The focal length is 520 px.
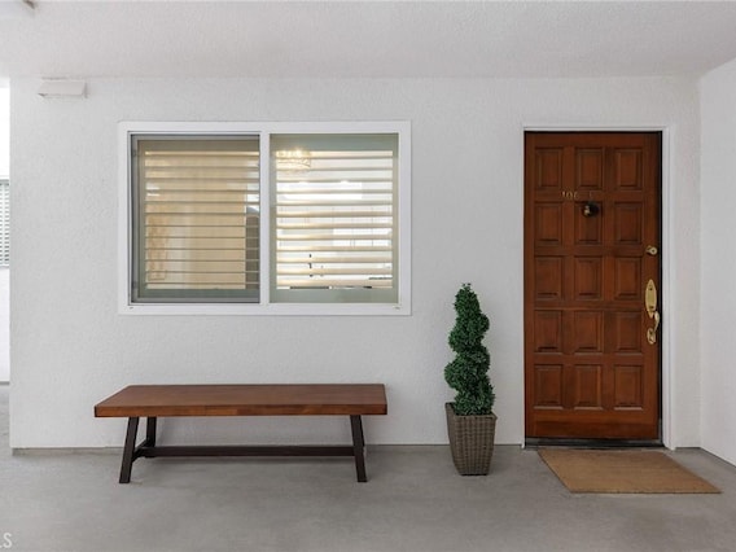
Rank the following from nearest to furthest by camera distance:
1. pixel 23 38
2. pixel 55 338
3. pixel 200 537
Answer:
pixel 200 537
pixel 23 38
pixel 55 338

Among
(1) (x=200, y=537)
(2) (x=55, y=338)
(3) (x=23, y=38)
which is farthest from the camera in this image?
(2) (x=55, y=338)

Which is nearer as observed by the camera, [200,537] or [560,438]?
[200,537]

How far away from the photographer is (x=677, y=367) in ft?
12.5

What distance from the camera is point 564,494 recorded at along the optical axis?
3.06m

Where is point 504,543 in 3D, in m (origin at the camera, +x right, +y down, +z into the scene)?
(0.65, 1.28, 2.51)

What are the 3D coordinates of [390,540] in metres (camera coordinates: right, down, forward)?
(0.11, 1.28, 2.51)

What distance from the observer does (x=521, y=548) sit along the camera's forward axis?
2463 mm

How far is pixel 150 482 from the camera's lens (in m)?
3.17

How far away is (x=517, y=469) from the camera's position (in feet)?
11.2

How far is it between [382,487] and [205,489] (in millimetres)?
1066

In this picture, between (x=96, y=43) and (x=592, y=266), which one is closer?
(x=96, y=43)

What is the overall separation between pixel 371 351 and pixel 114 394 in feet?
5.95

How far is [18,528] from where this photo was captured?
2581mm

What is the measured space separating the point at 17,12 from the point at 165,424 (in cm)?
269

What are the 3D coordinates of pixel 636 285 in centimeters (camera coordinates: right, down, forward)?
(197, 7, 389)

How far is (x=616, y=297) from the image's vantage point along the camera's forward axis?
3.89 meters

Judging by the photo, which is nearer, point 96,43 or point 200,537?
point 200,537

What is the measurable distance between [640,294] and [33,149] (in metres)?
4.53

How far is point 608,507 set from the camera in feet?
9.52

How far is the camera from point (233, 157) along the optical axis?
3.78 m

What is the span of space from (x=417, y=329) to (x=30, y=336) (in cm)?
278

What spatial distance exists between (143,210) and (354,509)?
2.54 meters
